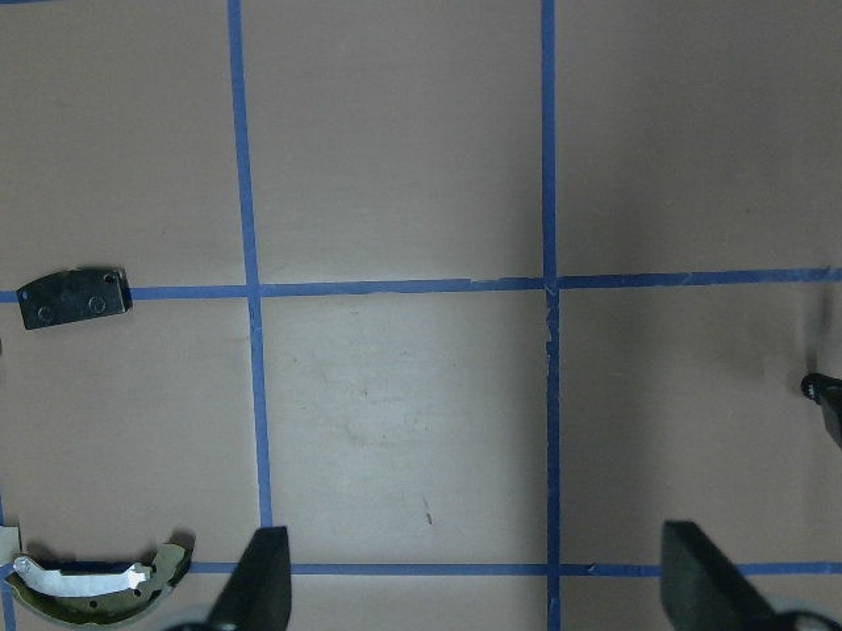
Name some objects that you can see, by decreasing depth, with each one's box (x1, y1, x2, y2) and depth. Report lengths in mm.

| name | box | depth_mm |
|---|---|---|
| curved metal brake shoe | [5, 543, 191, 627] | 517 |
| black plastic part | [17, 268, 130, 330] | 495 |

